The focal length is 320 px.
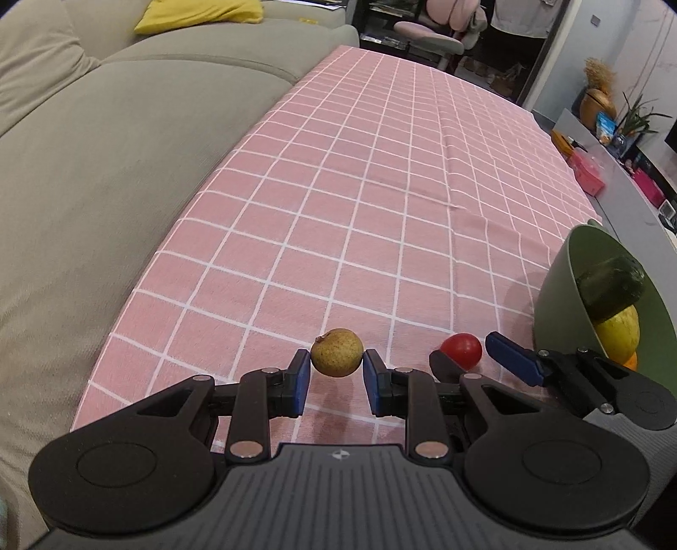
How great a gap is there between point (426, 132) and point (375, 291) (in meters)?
0.316

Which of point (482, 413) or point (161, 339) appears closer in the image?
point (482, 413)

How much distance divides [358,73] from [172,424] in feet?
2.238

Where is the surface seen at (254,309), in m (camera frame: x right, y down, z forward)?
(-0.058, 0.017, 0.209)

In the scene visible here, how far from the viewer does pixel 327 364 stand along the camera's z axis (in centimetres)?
14.7

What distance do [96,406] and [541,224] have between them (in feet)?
1.623

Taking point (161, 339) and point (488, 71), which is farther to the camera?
point (488, 71)

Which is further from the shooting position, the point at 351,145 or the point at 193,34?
the point at 193,34

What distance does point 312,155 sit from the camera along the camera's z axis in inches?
12.82

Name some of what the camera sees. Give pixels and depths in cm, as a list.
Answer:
- pink checked tablecloth (381, 191): 30.9 cm
- green bowl (554, 288): 19.8 cm
- tomato (463, 349): 19.4 cm

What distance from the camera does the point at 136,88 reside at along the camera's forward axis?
1.233 feet

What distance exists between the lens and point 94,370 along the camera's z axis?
0.520 ft

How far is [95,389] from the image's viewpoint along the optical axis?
0.151 meters

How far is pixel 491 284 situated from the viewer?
265 millimetres

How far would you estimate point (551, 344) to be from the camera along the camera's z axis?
7.73 inches

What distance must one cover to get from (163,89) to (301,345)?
18.91 inches

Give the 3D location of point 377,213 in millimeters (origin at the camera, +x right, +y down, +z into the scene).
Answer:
(35, -66, 288)

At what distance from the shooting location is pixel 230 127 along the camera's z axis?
0.367 meters
